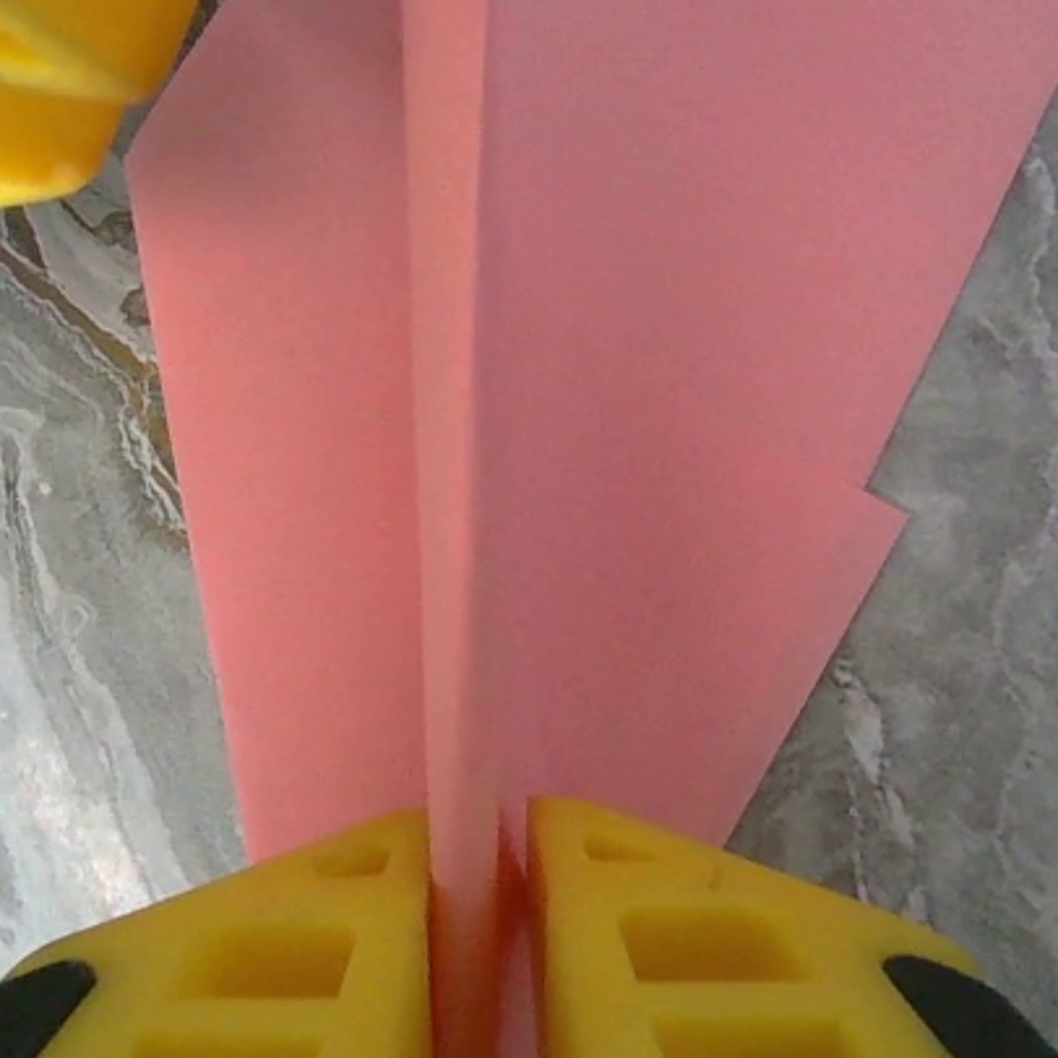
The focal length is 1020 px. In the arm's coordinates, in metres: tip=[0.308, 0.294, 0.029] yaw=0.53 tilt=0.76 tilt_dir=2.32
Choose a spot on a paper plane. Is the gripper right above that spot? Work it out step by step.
Paper plane: at (684, 233)
Going straight down, the gripper lands at: (489, 852)
Offset right in the image: about 0.023 m
Offset up in the image: about 0.062 m
Image right, in the arm's axes = (cos(yaw), sin(yaw)) = (cos(0.53), sin(0.53)) = (0.863, 0.506)
Image up, in the arm's axes = (-sin(yaw), cos(yaw)) = (-0.506, 0.863)
Move = offset right * image right + offset up * image up = 0.023 * (0.863, 0.506) + 0.062 * (-0.506, 0.863) = (-0.012, 0.065) m
Target = tip + move = (0.308, 0.294) + (-0.012, 0.065) = (0.296, 0.359) m
Distance to move = sqrt((-0.012)^2 + 0.065^2) = 0.066 m
Lined up (within 0.02 m)? 0.066 >= 0.02, so no
